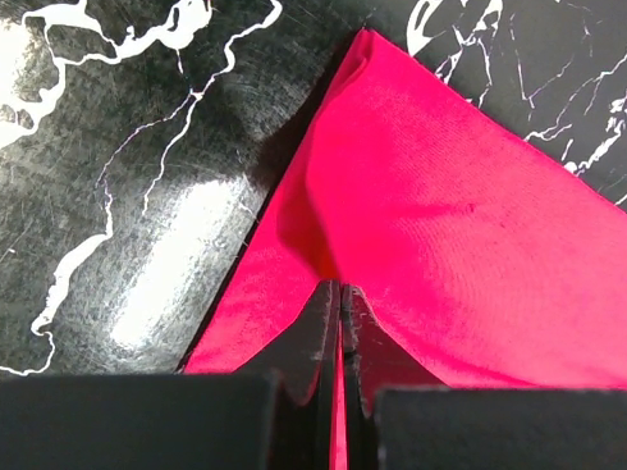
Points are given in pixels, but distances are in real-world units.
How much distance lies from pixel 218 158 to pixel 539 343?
0.735 ft

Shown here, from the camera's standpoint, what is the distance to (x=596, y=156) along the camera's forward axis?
0.821 ft

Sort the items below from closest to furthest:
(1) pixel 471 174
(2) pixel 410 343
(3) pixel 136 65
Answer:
(3) pixel 136 65
(1) pixel 471 174
(2) pixel 410 343

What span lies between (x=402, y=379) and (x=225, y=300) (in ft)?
0.480

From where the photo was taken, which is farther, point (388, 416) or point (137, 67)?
point (137, 67)

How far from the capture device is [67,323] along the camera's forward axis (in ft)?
0.658

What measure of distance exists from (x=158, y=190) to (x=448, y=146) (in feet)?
0.394

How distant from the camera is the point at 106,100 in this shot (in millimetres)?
171

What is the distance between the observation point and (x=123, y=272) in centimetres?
19.8

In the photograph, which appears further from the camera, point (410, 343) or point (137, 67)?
point (410, 343)

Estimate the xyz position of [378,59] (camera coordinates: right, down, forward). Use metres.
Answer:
(0.025, -0.066, 0.187)

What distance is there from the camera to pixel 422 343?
0.263 meters

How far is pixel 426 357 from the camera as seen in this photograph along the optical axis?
0.266 meters

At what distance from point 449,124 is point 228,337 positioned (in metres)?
0.132

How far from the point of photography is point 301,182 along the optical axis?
7.91 inches

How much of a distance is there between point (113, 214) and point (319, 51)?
97 mm

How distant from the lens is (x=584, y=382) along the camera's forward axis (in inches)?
12.79

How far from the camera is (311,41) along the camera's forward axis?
0.182 m

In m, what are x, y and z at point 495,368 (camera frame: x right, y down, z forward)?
(0.109, 0.080, 0.292)

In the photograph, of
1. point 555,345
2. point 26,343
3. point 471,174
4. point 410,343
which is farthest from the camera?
point 555,345

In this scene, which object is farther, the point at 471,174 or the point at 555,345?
the point at 555,345

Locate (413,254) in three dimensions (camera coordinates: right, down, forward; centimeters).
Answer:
(4.8, 0.9, 23.3)

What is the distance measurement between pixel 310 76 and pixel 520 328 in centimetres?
19.2
